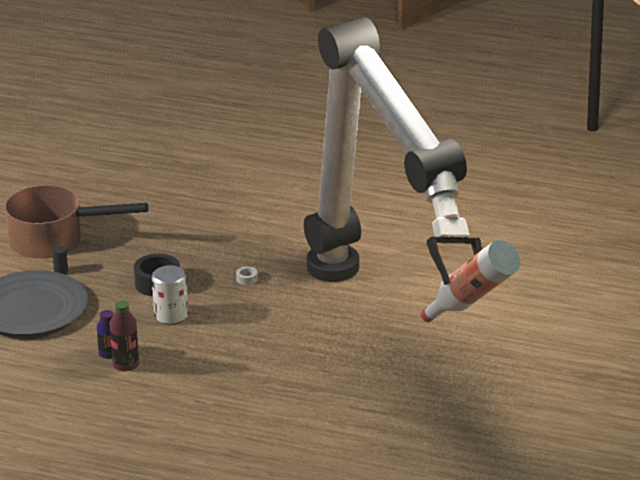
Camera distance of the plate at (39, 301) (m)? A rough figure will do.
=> 5.6
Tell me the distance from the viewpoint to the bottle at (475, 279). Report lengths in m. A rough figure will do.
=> 5.1
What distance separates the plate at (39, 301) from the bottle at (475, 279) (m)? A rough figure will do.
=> 1.1
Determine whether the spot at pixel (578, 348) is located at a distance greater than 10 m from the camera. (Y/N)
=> N.
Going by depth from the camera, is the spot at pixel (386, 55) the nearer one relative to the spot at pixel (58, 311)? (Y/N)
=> N.
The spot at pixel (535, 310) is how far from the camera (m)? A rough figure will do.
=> 5.6
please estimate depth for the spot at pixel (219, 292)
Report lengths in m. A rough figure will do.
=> 5.7
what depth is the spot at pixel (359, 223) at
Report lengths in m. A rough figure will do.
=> 5.7
